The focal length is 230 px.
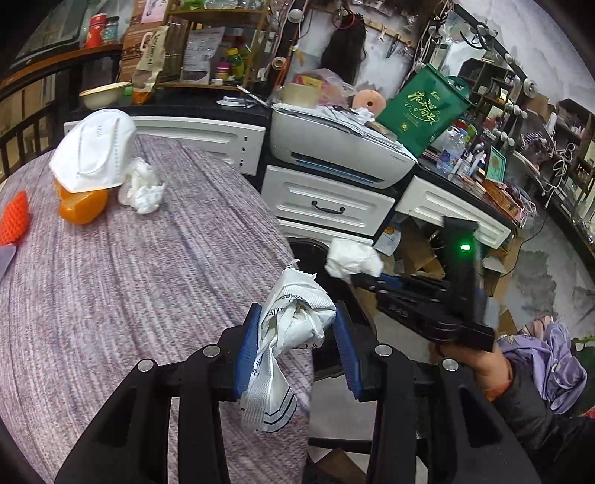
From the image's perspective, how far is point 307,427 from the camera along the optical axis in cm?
13.1

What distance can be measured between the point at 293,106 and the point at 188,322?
1.797ft

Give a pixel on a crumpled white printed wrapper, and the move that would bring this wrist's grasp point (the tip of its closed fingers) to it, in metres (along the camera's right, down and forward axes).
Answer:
[294,328], offset (-0.002, 0.001, -0.030)

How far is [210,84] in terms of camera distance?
1.924 ft

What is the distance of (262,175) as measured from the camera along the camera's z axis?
63.6 cm

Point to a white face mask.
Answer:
(93, 153)

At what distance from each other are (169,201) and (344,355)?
27.3 cm

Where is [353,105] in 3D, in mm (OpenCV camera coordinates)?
(222, -574, 764)

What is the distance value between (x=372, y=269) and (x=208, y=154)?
0.333 m

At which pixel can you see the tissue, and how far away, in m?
(353, 259), 0.266 m

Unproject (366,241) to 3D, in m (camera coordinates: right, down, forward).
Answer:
(0.249, -0.031, 0.814)

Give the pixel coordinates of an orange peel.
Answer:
(82,203)

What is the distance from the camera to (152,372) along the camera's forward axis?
0.058 meters

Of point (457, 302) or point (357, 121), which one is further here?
point (357, 121)

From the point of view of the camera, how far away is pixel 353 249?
10.84 inches

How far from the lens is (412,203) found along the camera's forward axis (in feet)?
2.337

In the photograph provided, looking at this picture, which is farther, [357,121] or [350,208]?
[350,208]

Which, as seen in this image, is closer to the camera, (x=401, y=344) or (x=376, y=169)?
(x=376, y=169)

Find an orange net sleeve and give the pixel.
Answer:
(15, 218)

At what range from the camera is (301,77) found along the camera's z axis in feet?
1.949

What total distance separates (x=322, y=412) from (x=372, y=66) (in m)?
1.405

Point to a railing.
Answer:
(22, 127)

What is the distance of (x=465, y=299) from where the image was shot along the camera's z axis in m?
0.146
